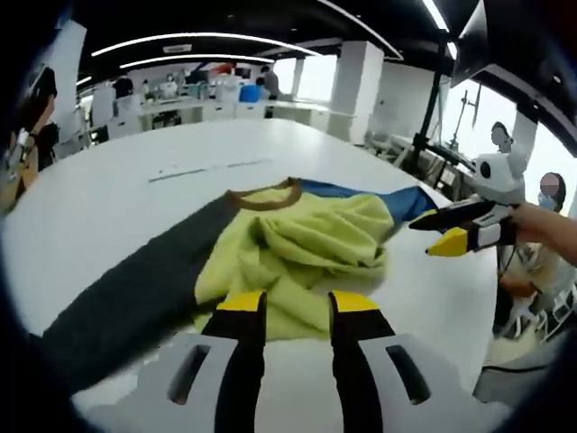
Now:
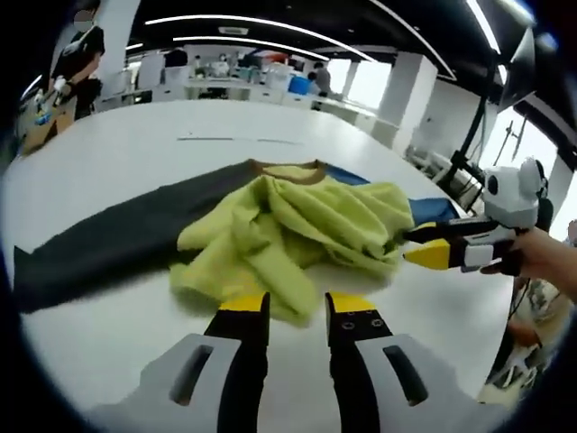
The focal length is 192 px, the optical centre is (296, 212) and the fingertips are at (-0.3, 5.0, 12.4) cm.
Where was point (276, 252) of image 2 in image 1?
[286, 283]
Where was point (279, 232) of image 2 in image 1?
[282, 265]
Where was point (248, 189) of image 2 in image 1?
[244, 232]
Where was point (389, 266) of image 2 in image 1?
[381, 268]
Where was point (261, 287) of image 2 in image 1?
[286, 319]
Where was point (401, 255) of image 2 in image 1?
[389, 254]
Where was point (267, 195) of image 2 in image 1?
[263, 234]
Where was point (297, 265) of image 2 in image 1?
[305, 287]
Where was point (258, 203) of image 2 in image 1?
[256, 242]
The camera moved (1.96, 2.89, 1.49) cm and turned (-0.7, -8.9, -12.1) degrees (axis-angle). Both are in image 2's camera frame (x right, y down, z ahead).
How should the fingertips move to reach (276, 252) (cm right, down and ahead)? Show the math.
In image 1: (286, 283)
Lens distortion: too large to triangulate
Estimated depth ~ 14.6 cm
Right of the camera = (x - centre x) * depth / focal length = (276 - 296) * 14.6 / 192 = -1.5 cm
Down from the camera = (y - centre y) * depth / focal length = (252 - 212) * 14.6 / 192 = 3.0 cm
From the fingertips = (right, down, depth) - fingertips = (-1.5, 3.0, 14.6) - (-0.3, 5.0, 12.4) = (-1.2, -2.0, 2.2) cm
Is that point where the fingertips would close? no
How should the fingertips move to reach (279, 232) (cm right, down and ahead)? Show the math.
In image 1: (282, 265)
Lens distortion: small
With the camera's turn undone = (282, 265) rotated by (0.7, 8.9, 12.1) degrees = (301, 261)
Disparity in y = 261 - 232 = 29 px
Pixels from centre = 261 - 212 = 49 px
Depth = (focal length * move down - pixels from centre * move ahead) / disparity = (192 * 2.89 - 49 * 1.49) / 29 = (554.88 - 73.01) / 29 = 481.87 / 29 = 16.6 cm
Right of the camera = (x - centre x) * depth / focal length = (279 - 296) * 16.6 / 192 = -1.5 cm
Down from the camera = (y - centre y) * depth / focal length = (232 - 212) * 16.6 / 192 = 1.7 cm
From the fingertips = (right, down, depth) - fingertips = (-1.5, 1.7, 16.6) - (-0.3, 5.0, 12.4) = (-1.2, -3.3, 4.2) cm
Is that point where the fingertips would close? no
